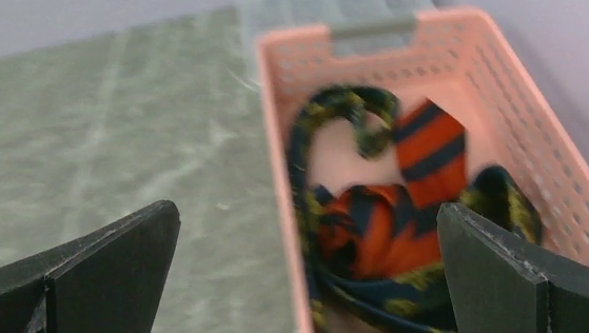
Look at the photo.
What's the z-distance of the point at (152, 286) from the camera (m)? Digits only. 0.133
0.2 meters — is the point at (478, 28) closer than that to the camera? no
